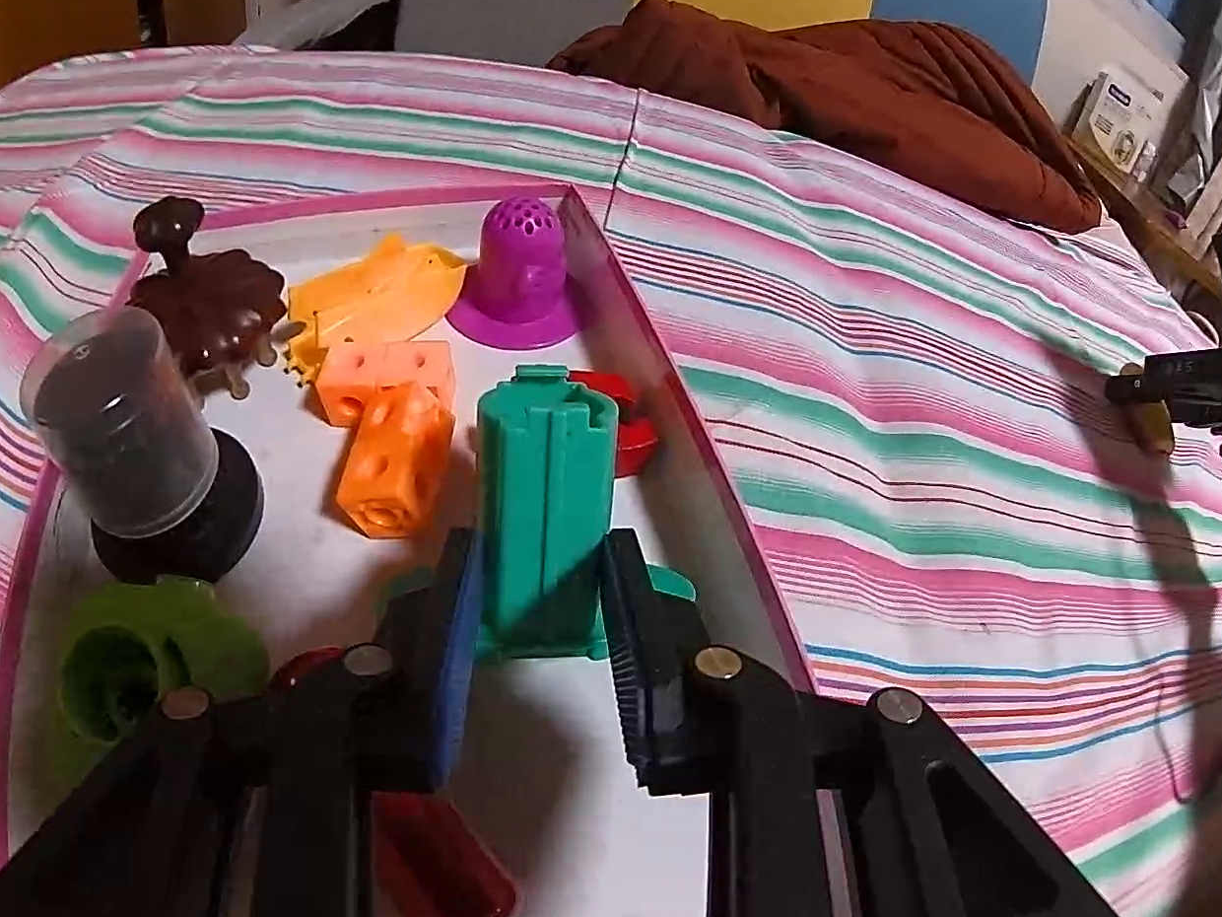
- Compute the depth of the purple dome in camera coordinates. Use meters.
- roughly 0.211 metres
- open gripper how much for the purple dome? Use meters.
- roughly 0.040 metres
